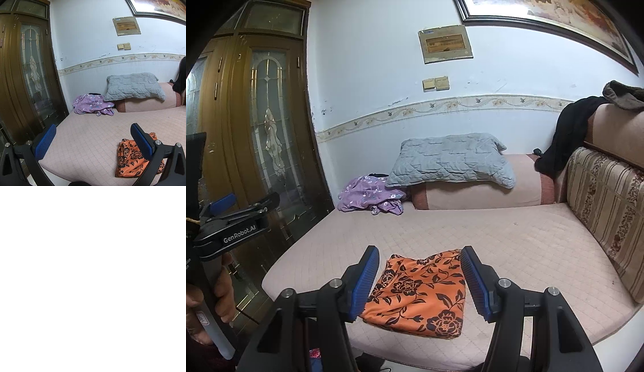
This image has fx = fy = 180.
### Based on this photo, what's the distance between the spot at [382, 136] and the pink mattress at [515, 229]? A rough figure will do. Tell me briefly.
Straight line: 41 inches.

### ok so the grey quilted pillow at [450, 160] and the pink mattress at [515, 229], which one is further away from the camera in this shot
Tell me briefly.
the grey quilted pillow

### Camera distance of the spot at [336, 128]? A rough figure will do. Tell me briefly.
Roughly 50 inches.

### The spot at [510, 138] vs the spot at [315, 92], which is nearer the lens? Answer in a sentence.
The spot at [510, 138] is closest.

